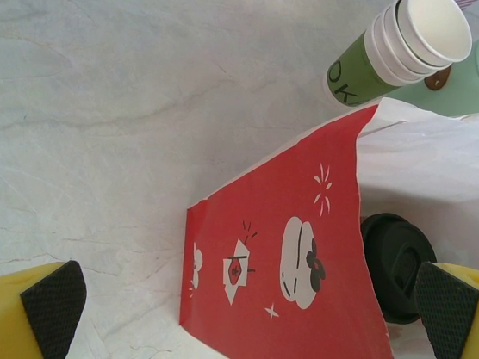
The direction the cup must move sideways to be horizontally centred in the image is left.
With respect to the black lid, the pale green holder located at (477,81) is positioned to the right in the frame.
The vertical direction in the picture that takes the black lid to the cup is up.
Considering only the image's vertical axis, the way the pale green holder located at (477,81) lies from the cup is down.
